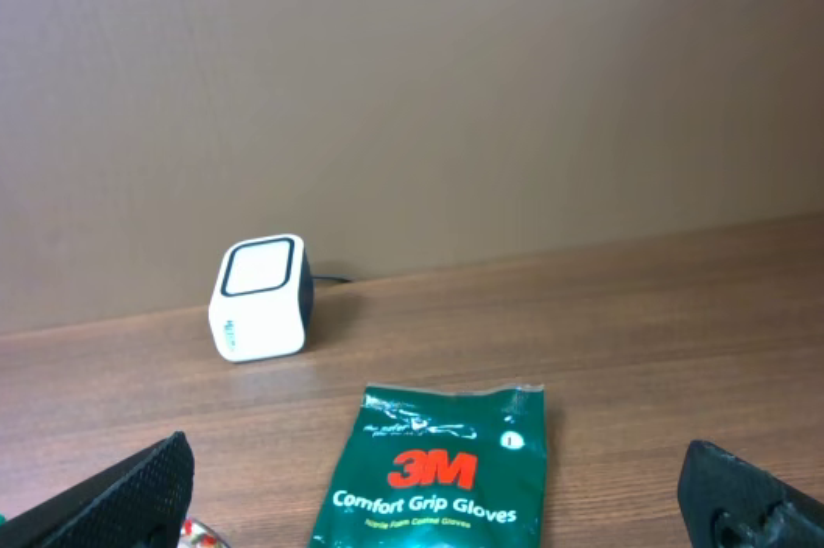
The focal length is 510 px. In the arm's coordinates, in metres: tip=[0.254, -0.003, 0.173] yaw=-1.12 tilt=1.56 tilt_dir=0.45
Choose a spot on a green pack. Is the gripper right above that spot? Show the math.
Green pack: at (435, 497)
Spot straight below the gripper: below the picture
Gap right in the picture: about -0.025 m
Gap up in the picture: about 0.141 m
Picture right, in the arm's axes = (cos(yaw), sin(yaw)) = (cos(-1.12), sin(-1.12)) = (0.436, -0.900)
Picture up, in the arm's axes = (-sin(yaw), cos(yaw)) = (0.900, 0.436)
Move = gap right * picture right + gap up * picture up = -0.025 * (0.436, -0.900) + 0.141 * (0.900, 0.436) = (0.116, 0.084) m
New position = tip + move = (0.254, -0.003) + (0.116, 0.084) = (0.370, 0.081) m
Length of the move = sqrt(0.116^2 + 0.084^2) = 0.143 m
Lined up (within 0.02 m)? 0.143 >= 0.02, so no
